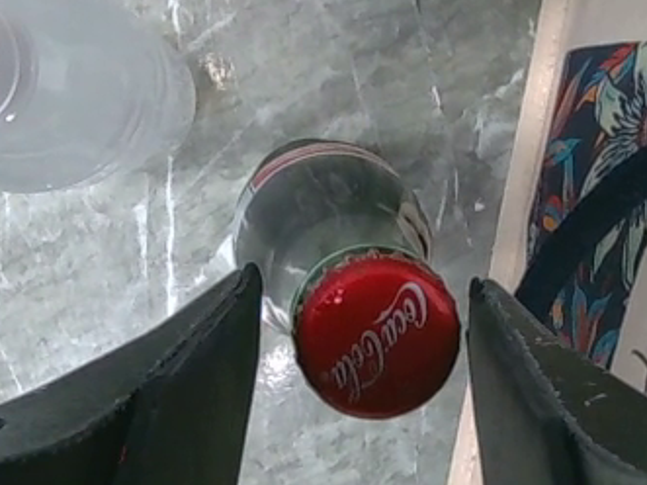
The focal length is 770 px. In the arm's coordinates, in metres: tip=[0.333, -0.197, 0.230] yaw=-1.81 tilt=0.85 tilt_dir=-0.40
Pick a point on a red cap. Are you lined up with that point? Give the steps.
Red cap: pixel (378, 331)
Where the gripper would land, going straight down: (363, 291)
Error right in the picture ≈ -0.001 m
Error up in the picture ≈ -0.002 m
Picture right, in the arm's axes = (cos(yaw), sin(yaw)) = (cos(-1.81), sin(-1.81)) = (-0.237, -0.972)
Picture up, in the arm's axes = (-sin(yaw), cos(yaw)) = (0.972, -0.237)
Move = error right × picture right + error up × picture up = -0.001 × (-0.237, -0.972) + (-0.002) × (0.972, -0.237) = (-0.002, 0.001) m
Target = tip + move = (0.333, -0.197) + (-0.002, 0.001) = (0.331, -0.196) m
Length of the move = √((-0.002)² + 0.001²) = 0.002 m
Lined up (within 0.02 m)? 0.002 < 0.02, so yes
